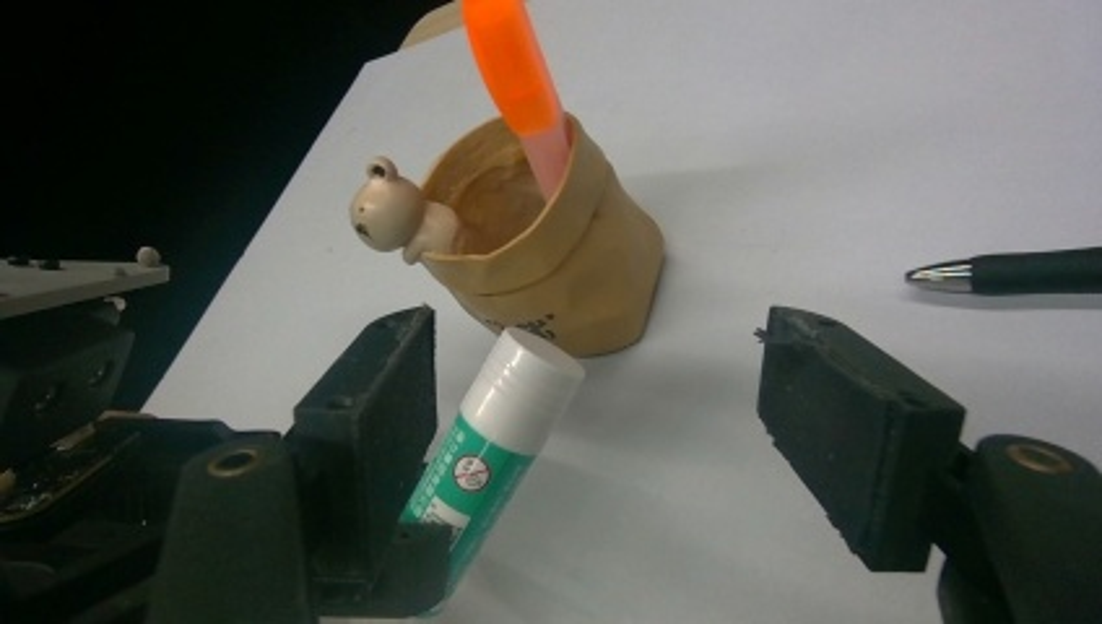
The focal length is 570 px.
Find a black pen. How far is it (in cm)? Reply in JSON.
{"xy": [1014, 274], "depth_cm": 15.0}
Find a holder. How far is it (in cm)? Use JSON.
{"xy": [560, 261], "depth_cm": 18.1}
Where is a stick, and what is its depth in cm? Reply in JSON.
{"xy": [502, 440], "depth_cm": 14.5}
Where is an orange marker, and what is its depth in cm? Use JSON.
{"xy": [521, 79], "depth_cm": 15.7}
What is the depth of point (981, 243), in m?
0.167
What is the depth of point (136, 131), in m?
0.905
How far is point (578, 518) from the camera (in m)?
0.199
